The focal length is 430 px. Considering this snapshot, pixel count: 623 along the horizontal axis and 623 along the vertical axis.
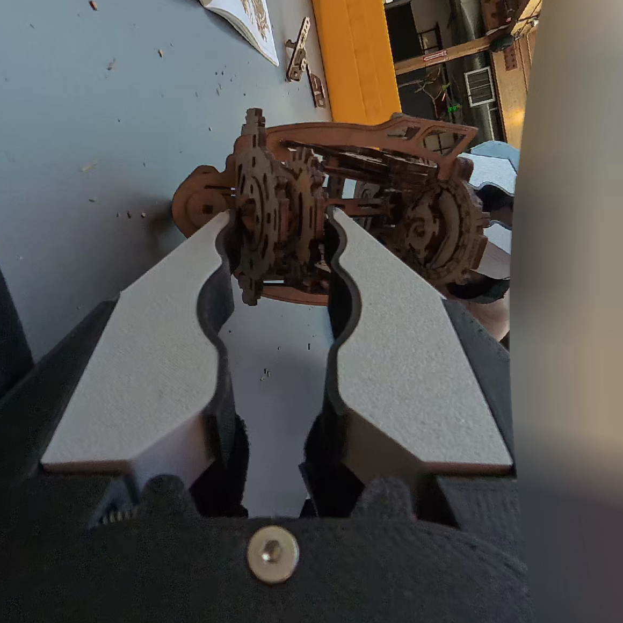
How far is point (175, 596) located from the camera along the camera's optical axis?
0.167ft

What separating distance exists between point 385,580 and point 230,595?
0.67 inches

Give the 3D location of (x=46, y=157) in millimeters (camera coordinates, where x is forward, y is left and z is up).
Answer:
(110, 74, 44)

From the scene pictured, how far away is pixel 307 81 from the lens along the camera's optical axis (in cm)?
48.7

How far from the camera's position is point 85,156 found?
4.92 inches

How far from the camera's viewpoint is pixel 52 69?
4.44 inches

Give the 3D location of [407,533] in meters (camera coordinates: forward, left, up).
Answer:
(0.057, -0.011, -0.026)

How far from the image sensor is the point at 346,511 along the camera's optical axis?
212 millimetres

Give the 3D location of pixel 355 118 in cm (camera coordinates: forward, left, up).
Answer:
(62.4, -6.5, 29.8)

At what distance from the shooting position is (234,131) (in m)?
0.248

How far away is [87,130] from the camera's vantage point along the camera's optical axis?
0.125 m

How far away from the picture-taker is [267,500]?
0.236m

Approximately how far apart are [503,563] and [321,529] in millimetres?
21

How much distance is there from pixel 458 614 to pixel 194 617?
28mm

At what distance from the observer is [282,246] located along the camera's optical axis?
0.416 ft

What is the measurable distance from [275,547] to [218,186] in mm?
116
